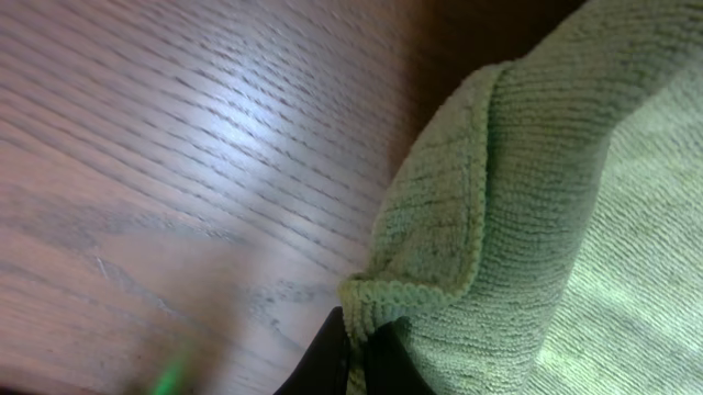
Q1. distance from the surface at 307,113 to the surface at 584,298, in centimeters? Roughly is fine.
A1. 13

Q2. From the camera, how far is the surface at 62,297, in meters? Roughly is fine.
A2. 0.18

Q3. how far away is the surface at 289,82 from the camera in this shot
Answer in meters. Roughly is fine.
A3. 0.12

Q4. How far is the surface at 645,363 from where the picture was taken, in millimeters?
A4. 152

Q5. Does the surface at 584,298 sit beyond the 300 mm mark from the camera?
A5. no

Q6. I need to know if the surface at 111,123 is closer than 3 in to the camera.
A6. no

